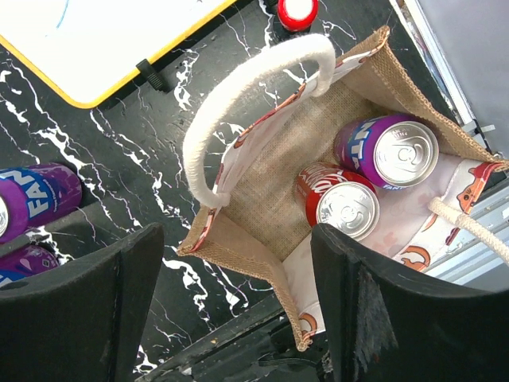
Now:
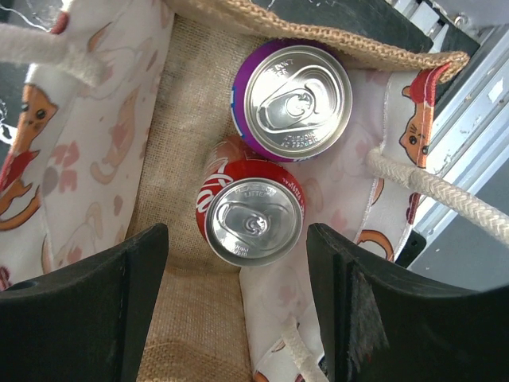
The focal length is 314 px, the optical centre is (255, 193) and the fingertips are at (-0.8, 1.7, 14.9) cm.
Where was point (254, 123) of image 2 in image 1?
[375, 156]
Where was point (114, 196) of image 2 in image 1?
[242, 165]
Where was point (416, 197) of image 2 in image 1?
[456, 230]
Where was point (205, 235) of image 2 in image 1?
[317, 207]
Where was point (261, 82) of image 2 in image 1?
[386, 136]
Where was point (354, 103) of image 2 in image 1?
[435, 167]
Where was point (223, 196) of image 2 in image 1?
[336, 188]
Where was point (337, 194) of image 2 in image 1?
[393, 223]
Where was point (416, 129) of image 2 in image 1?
[471, 191]
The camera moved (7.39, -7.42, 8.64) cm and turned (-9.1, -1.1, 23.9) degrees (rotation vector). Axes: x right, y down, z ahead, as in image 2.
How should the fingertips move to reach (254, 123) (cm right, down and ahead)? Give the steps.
Same point in image 1: (375, 156)
Lens distortion: small
Corrected for the turn = (375, 156) rotated by (9.1, 1.1, -23.9) degrees = (350, 55)
Shift in x = 350 - 254 = 96 px
Pixels from centre = 350 - 255 = 95 px
Depth = (focal length · move right - pixels from centre · move ahead) / shift = (314 · 7.39 - 95 · 8.64) / 96 = (2320.46 - 820.8) / 96 = 1499.66 / 96 = 15.6 cm
Right of the camera = (x - centre x) · depth / focal length = (254 - 255) · 15.6 / 314 = 0.0 cm
Down from the camera = (y - centre y) · depth / focal length = (123 - 193) · 15.6 / 314 = -3.5 cm
Offset = (right, down, depth) - fingertips = (0.0, -3.5, 15.6) - (-0.8, 1.7, 14.9) = (0.8, -5.2, 0.7) cm
Is that point where the fingertips would close? no
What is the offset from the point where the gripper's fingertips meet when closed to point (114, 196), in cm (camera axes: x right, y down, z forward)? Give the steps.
Same point in image 1: (242, 165)
Lens distortion: small
Corrected for the turn = (242, 165) rotated by (9.1, 1.1, -23.9) degrees = (227, 122)
Shift in x = 227 - 114 = 113 px
Pixels from centre = 227 - 255 = -28 px
Depth = (focal length · move right - pixels from centre · move ahead) / shift = (314 · 7.39 - (-28) · 8.64) / 113 = (2320.46 - (-241.92)) / 113 = 2562.38 / 113 = 22.7 cm
Right of the camera = (x - centre x) · depth / focal length = (114 - 255) · 22.7 / 314 = -10.2 cm
Down from the camera = (y - centre y) · depth / focal length = (196 - 193) · 22.7 / 314 = 0.2 cm
Offset = (right, down, depth) - fingertips = (-10.2, 0.2, 22.7) - (-0.8, 1.7, 14.9) = (-9.4, -1.5, 7.8) cm
Is that point where the fingertips would close? no
